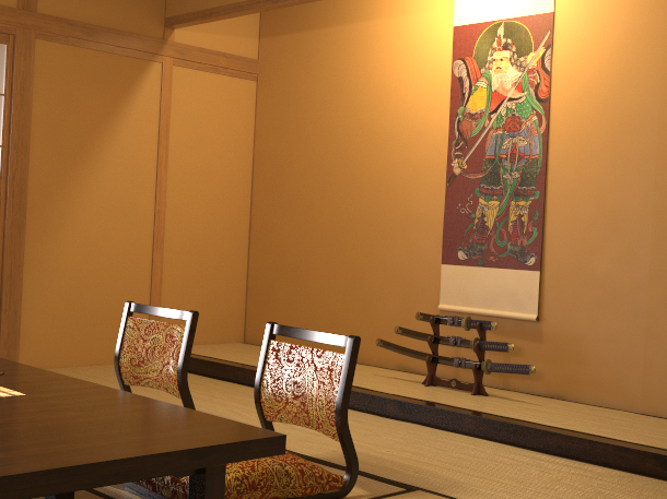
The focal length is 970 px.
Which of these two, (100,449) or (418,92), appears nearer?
(100,449)

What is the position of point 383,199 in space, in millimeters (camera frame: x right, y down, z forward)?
(301, -309, 5964)

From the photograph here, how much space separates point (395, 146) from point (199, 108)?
4.59ft

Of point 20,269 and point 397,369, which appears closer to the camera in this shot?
point 20,269

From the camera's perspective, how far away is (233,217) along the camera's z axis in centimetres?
668

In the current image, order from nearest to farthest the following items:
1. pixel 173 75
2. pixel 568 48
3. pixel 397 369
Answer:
pixel 568 48 → pixel 397 369 → pixel 173 75

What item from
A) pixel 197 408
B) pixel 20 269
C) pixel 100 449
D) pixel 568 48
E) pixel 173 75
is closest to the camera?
pixel 100 449

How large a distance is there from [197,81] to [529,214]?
2441mm

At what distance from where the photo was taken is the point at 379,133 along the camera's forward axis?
5994 millimetres

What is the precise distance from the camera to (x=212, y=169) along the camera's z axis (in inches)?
257

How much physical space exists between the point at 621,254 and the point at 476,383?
972 millimetres

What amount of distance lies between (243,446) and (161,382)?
1675mm

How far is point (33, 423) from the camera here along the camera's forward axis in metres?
2.45

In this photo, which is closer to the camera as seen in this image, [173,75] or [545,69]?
[545,69]

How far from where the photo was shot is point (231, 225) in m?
6.67

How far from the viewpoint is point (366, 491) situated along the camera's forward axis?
3.38m

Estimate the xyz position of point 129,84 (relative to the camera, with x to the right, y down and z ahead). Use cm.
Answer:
(-128, -104, 600)

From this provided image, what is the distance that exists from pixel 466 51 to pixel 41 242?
8.87 feet

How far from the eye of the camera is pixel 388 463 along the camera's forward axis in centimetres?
383

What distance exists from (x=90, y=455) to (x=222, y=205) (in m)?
4.52

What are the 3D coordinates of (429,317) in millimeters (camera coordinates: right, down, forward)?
(515, 366, 5322)

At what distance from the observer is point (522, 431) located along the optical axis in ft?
14.1

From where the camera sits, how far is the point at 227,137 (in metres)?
6.61
